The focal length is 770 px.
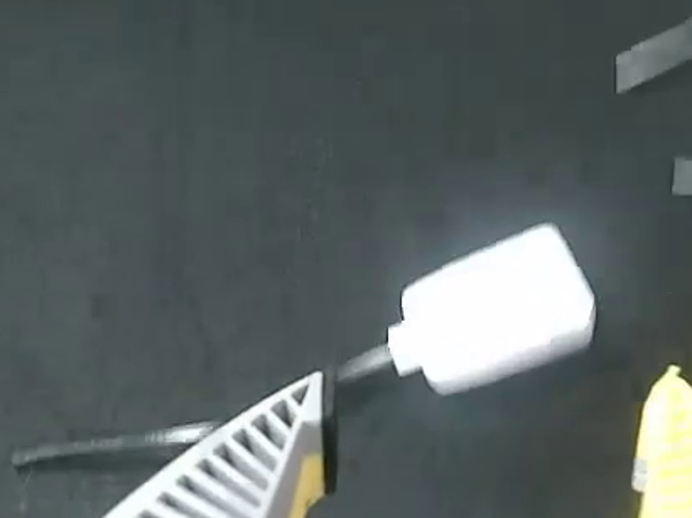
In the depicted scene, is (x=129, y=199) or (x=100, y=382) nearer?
(x=100, y=382)

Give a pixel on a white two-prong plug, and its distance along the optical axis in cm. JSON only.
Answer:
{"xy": [498, 309], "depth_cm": 20.7}

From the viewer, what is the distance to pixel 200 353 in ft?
0.792

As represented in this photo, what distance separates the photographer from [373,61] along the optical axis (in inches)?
10.82

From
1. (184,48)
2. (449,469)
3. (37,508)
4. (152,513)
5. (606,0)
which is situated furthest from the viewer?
(184,48)

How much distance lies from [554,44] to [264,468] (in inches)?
8.12

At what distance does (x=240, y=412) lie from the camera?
23.1 centimetres

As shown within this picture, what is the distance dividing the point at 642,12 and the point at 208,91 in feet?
0.510

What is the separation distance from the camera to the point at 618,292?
22.1 cm

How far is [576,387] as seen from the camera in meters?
0.212

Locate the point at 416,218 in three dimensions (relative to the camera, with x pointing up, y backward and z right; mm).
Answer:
(13, -245, 22)

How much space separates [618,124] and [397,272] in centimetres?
8.6

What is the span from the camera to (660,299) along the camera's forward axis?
0.217 metres

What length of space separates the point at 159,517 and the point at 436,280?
0.135m

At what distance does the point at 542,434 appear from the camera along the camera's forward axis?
0.209 meters

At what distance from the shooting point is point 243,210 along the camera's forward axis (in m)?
0.260

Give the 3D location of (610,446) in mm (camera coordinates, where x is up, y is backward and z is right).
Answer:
(-50, -204, 71)

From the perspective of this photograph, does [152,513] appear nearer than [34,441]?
Yes
